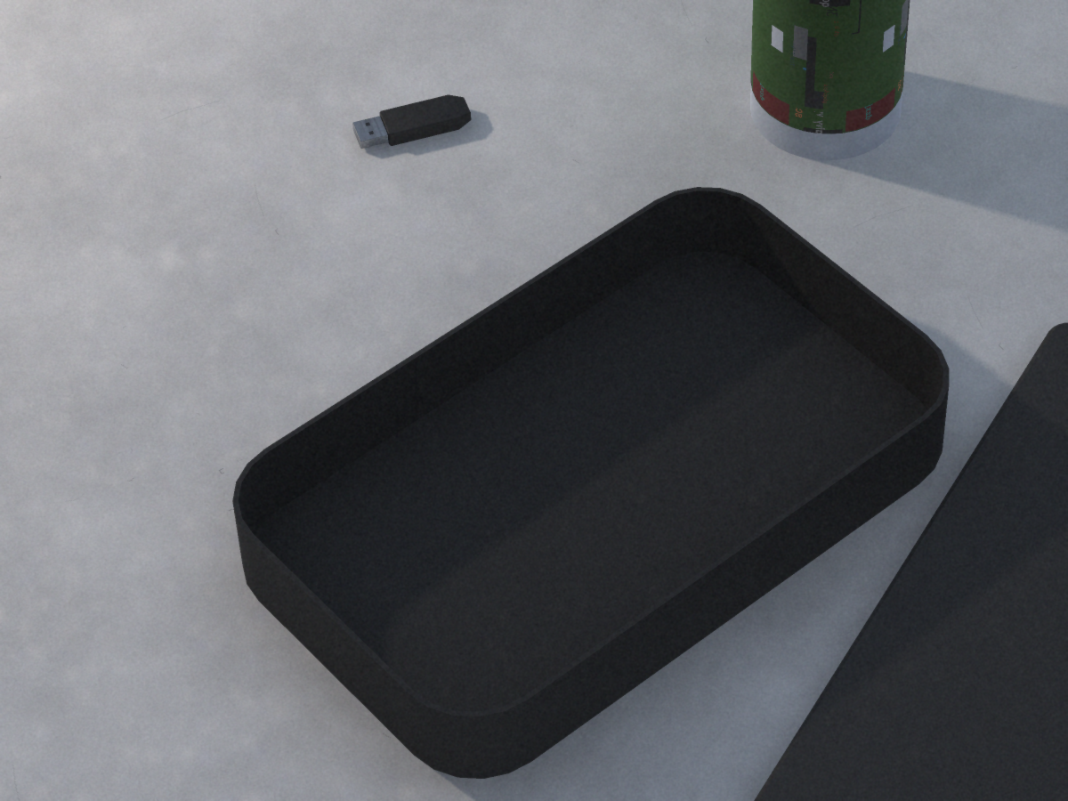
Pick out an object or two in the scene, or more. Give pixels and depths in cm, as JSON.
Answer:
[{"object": "plug", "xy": [413, 121], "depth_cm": 133.3}]

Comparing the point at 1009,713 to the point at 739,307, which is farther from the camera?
the point at 739,307

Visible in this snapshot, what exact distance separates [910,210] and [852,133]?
40 millimetres

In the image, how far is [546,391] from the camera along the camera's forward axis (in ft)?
4.071

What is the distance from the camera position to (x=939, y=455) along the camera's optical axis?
1.215 meters

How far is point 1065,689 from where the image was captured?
113.2 cm

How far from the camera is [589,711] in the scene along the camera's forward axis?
1140 millimetres

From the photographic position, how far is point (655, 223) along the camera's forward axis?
1264mm

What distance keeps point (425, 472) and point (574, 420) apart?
61mm

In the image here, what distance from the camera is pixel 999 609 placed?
1.156 meters

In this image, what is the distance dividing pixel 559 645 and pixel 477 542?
56 millimetres

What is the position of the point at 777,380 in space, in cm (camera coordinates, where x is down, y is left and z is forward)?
(-0.8, -9.3, 124.1)

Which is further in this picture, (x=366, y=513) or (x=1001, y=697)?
(x=366, y=513)

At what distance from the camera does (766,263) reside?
50.04 inches

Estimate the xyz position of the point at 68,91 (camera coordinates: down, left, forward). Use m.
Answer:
(-0.129, 0.195, 1.362)

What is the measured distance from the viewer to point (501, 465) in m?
1.217

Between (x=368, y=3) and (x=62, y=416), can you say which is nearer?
(x=62, y=416)

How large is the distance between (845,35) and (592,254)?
0.134 metres
